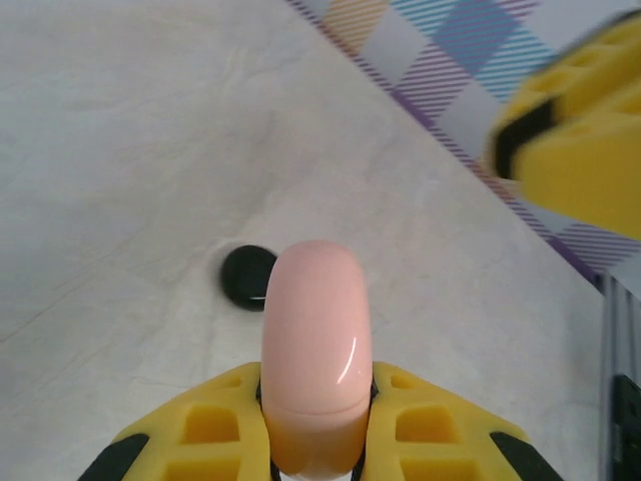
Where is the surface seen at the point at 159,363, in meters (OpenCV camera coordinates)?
(-0.089, 0.070, 0.226)

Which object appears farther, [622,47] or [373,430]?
[622,47]

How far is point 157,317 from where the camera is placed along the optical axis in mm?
240

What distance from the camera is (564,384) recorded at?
1.287 feet

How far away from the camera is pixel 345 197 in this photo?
39.6 cm

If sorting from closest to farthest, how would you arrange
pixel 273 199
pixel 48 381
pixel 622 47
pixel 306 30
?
pixel 622 47 → pixel 48 381 → pixel 273 199 → pixel 306 30

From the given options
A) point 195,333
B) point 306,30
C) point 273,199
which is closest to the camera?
point 195,333

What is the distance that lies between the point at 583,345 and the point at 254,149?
1.408 ft

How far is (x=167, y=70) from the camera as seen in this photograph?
37.9cm

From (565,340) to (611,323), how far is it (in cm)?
13.2

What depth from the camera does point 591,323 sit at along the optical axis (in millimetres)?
489

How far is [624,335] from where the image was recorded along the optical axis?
512mm

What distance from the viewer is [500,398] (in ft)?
1.108

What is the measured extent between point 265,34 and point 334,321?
539mm

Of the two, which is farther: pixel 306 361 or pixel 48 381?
pixel 48 381

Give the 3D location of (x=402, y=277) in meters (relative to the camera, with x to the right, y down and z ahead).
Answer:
(0.082, 0.033, 0.369)

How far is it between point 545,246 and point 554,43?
272 mm

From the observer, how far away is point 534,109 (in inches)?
4.57

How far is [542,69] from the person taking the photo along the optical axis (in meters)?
0.132

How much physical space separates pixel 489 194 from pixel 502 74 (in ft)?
0.583

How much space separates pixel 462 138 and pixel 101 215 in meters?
0.554

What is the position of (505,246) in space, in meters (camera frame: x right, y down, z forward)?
(0.241, 0.005, 0.496)

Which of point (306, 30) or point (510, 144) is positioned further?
point (306, 30)
